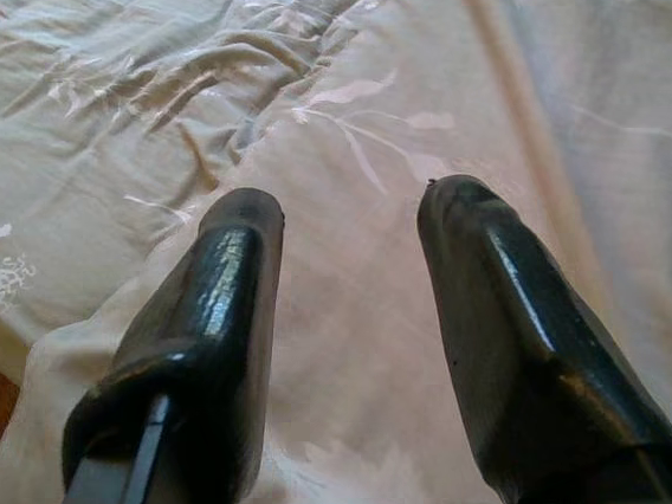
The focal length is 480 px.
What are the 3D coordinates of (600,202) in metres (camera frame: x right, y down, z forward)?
(0.131, -0.024, 0.232)

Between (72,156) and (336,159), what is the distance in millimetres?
334

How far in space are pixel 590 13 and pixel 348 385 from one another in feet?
0.93

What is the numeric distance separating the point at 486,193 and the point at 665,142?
0.22m

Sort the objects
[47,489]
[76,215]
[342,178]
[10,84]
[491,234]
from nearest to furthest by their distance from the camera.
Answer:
1. [491,234]
2. [47,489]
3. [342,178]
4. [76,215]
5. [10,84]

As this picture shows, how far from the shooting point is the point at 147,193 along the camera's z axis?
44.4cm

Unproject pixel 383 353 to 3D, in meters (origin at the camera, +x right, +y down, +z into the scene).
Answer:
(0.022, 0.046, 0.216)

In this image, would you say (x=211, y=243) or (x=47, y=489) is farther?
(x=47, y=489)

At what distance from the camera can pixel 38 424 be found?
22.6 cm

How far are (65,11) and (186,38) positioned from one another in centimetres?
19.5

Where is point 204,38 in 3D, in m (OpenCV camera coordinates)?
(-0.151, -0.244, 0.543)

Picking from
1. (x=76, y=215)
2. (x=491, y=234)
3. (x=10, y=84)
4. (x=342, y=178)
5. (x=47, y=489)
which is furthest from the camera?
(x=10, y=84)

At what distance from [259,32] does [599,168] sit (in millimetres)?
416

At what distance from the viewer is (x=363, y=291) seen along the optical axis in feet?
0.77

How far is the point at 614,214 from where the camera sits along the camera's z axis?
0.745 feet

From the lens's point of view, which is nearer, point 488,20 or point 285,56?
point 488,20

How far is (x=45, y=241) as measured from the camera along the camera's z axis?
0.44m

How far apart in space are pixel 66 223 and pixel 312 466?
0.36m

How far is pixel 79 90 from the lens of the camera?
0.53 meters

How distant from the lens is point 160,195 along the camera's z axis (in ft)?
1.45

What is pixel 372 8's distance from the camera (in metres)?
0.53

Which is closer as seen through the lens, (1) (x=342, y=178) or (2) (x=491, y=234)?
(2) (x=491, y=234)

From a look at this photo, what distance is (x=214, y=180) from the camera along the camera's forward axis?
435 millimetres
